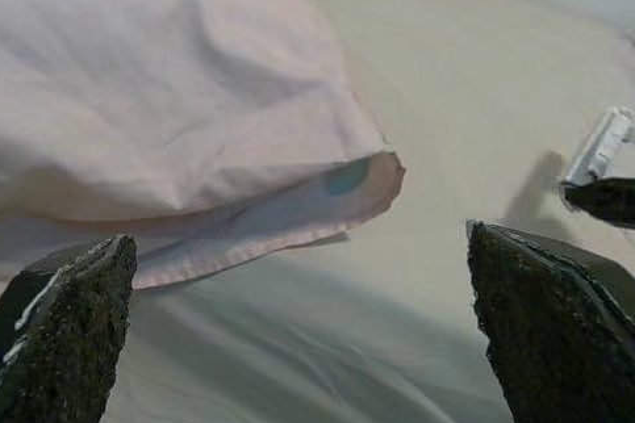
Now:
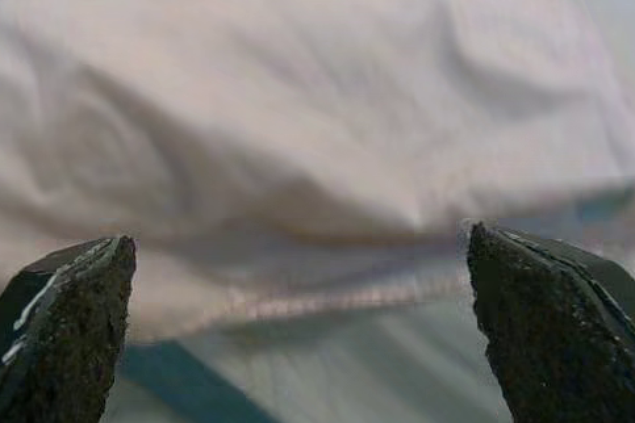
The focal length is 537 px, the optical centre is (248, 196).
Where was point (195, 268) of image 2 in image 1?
out of view
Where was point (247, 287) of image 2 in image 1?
hidden
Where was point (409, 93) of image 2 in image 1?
[161, 79]
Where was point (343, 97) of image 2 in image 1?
[94, 82]
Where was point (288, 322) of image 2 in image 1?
hidden
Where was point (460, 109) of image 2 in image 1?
[211, 95]
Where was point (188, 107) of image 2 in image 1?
out of view
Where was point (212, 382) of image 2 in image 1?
out of view
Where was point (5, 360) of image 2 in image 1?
on the gripper
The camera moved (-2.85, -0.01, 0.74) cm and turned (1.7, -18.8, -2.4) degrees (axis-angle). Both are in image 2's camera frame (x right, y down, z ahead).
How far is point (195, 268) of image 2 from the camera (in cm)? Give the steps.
Same point in image 1: out of view, so can't triangulate
Estimated depth ≈ 30.4 cm
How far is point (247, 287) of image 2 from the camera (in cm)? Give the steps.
Same point in image 1: hidden, so can't triangulate
Estimated depth ≈ 31.6 cm
